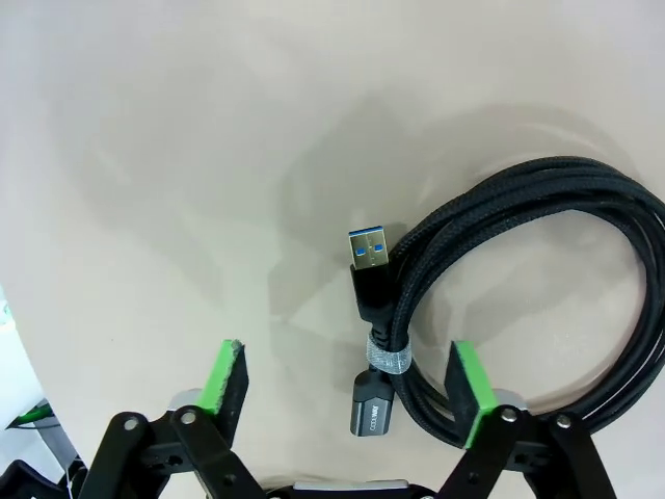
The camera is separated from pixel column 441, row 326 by 14.9 cm.
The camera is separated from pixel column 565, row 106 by 10.6 cm.
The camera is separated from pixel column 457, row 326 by 14.8 cm.
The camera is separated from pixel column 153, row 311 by 17.5 cm.
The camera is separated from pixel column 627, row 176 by 10.6 cm.
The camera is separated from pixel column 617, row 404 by 14.0 cm.
